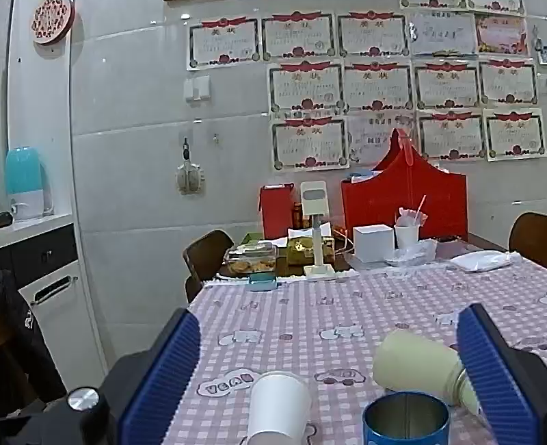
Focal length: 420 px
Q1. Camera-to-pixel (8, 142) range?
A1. about 1.56 m

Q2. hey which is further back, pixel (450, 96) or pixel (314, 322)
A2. pixel (450, 96)

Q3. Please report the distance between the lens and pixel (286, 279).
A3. about 1.03 m

